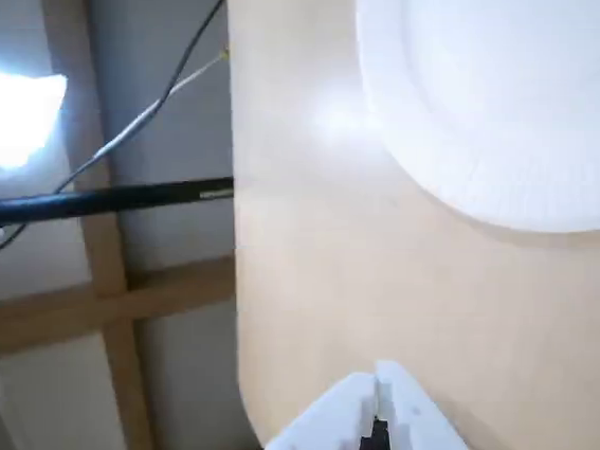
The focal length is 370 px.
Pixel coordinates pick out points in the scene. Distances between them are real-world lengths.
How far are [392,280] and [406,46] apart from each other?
9.6cm

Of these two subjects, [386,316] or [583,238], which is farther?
[386,316]

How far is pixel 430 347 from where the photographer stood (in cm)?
15.4

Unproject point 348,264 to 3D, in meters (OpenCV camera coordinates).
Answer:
(0.025, 0.020, 0.186)

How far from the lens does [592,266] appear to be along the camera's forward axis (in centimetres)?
10.9

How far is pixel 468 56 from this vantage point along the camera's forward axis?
131 millimetres

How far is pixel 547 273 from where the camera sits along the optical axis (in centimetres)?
11.8

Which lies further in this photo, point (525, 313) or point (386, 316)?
point (386, 316)

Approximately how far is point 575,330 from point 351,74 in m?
0.132

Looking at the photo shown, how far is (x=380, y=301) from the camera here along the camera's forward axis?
17.3 cm

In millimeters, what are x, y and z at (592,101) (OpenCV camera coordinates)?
(78, -33, 102)

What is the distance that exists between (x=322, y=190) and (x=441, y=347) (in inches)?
3.66

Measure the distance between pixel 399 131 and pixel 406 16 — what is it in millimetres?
43

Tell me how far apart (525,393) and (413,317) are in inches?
1.83

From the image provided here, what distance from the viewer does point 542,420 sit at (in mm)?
121

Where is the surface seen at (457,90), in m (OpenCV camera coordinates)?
(0.056, -0.047, 0.135)

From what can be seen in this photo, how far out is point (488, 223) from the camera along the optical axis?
12.8 cm

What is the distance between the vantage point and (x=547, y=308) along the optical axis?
118 millimetres

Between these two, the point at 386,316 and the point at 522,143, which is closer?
the point at 522,143

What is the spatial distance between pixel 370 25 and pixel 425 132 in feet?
0.181

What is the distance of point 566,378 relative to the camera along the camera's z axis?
0.116 meters
